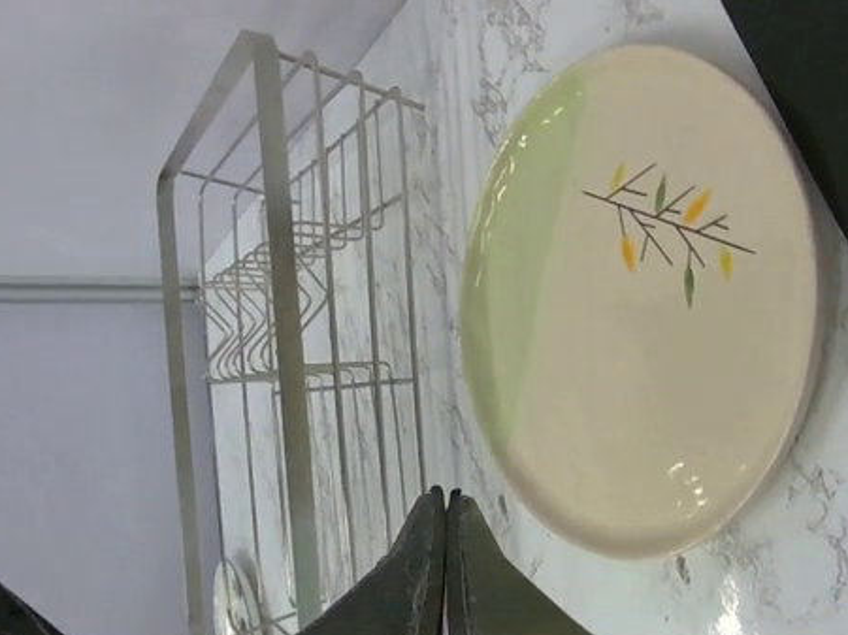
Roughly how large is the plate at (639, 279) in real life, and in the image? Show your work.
Actual size ≈ 20.8 cm
Edge pixels: (639, 48), (639, 554)
Apparent size = 554 − 48 = 506 px
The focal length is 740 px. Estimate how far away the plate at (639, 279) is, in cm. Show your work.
Distance from the camera = focal length × actual size ÷ apparent size = 740 × 20.8 ÷ 506 = 30.4 cm
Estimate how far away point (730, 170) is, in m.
0.263
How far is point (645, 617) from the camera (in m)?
0.320
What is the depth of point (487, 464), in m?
0.420
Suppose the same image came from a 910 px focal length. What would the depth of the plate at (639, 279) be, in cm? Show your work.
Distance from the camera = focal length × actual size ÷ apparent size = 910 × 20.8 ÷ 506 = 37.4 cm
